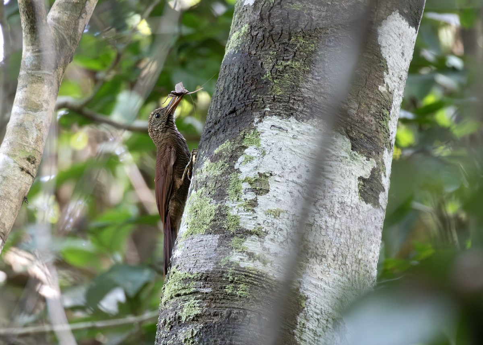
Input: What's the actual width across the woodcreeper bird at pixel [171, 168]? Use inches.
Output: Approximately 2.0 in.
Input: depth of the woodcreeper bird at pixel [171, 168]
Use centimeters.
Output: Roughly 113.7 cm.
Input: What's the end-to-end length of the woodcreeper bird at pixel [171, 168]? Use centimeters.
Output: It's about 27.0 cm long.
